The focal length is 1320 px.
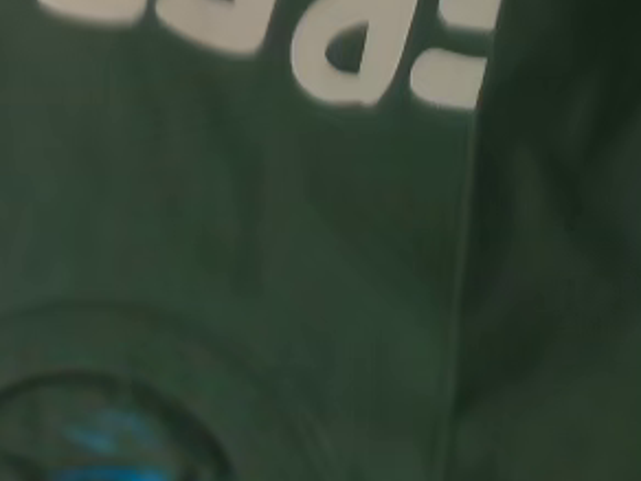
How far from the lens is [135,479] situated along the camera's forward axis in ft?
1.15

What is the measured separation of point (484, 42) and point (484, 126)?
0.144 feet

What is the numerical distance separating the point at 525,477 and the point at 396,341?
4.8cm

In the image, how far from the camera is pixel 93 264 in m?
0.37

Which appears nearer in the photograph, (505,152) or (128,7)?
(505,152)

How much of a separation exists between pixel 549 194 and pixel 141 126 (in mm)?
125

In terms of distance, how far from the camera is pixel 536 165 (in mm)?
290

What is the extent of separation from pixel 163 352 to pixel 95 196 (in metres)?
0.05

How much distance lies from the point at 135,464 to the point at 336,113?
10.6cm

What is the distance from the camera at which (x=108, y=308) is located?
0.36m

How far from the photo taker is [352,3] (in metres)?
0.34

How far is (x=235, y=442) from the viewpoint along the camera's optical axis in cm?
33.8

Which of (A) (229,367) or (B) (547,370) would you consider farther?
(A) (229,367)

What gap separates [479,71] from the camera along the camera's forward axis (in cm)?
32.3

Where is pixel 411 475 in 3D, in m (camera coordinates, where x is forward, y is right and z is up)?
(0.315, 0.022, -0.056)

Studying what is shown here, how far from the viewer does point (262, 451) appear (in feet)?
1.10

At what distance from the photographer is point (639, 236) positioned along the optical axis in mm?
295

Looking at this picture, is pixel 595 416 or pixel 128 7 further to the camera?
pixel 128 7

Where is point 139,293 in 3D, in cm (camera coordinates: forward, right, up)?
(35.9, -4.8, -1.4)

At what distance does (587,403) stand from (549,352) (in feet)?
0.05

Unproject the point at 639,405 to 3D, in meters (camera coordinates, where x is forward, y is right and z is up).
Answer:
(0.289, 0.071, -0.036)
